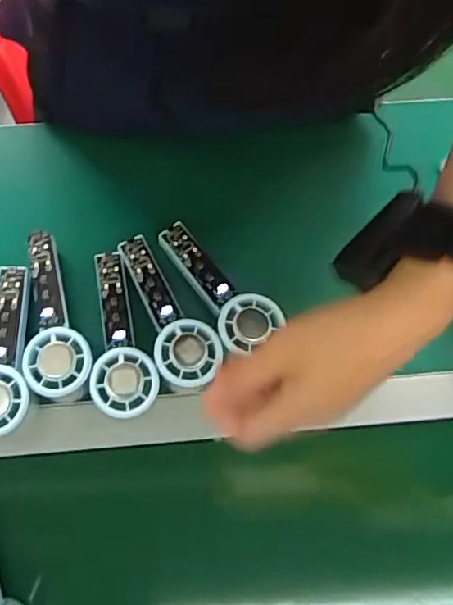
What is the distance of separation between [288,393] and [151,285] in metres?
0.207

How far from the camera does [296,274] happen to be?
509mm

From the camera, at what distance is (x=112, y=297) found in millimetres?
456

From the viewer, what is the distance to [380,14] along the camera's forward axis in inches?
7.15

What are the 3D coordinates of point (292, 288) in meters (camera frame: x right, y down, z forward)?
(0.061, -0.015, 0.515)

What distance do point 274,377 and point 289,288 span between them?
0.225 m

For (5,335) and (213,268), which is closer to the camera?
(5,335)

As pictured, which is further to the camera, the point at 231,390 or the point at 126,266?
the point at 126,266

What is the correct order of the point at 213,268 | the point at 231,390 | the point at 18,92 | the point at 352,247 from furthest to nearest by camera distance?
the point at 18,92 → the point at 213,268 → the point at 352,247 → the point at 231,390

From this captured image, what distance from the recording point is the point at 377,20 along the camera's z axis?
183 mm

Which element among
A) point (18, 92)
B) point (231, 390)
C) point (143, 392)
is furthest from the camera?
point (18, 92)

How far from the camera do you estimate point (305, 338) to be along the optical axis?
0.963 feet

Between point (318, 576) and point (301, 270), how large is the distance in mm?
999

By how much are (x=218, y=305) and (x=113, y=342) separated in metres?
0.098

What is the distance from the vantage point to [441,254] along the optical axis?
282 mm

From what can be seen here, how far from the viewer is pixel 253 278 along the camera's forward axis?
0.519 meters

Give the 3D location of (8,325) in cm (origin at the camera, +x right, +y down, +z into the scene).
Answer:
(-19.2, 2.0, 43.6)

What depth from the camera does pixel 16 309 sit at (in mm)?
443

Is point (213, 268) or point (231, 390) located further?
point (213, 268)

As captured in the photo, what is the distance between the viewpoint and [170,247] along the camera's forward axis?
48.1cm

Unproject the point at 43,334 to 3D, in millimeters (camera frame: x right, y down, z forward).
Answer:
(-155, 27, 426)

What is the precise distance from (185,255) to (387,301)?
23.3 cm

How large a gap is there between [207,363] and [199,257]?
0.099 metres
